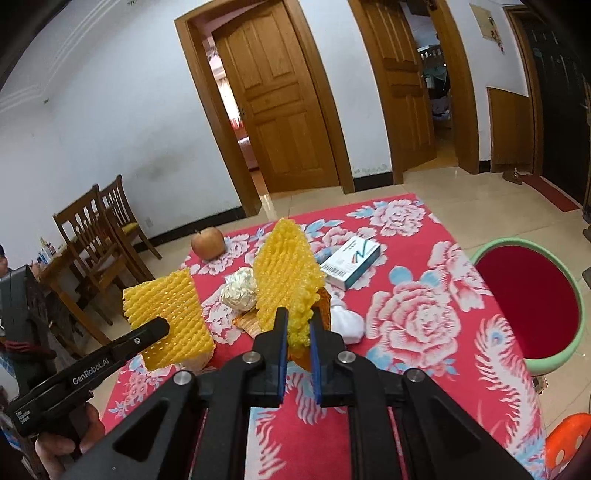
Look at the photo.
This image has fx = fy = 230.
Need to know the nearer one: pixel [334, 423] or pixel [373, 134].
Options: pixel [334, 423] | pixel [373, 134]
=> pixel [334, 423]
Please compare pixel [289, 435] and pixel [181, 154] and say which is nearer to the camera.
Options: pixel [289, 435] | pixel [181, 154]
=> pixel [289, 435]
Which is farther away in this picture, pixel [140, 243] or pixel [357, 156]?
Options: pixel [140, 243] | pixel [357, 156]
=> pixel [140, 243]
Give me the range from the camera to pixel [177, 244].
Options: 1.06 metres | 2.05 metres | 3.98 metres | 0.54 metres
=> 2.05 metres
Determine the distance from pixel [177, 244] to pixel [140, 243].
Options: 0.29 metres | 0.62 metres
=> 0.62 metres
